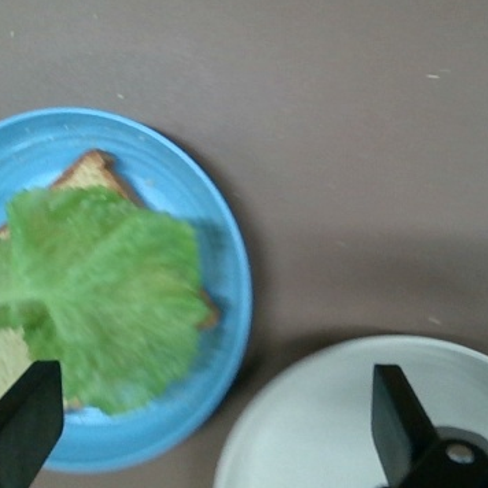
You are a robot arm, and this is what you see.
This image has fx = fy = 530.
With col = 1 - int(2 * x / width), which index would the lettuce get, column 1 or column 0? column 1
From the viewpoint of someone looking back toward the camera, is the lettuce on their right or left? right
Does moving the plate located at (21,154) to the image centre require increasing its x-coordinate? yes
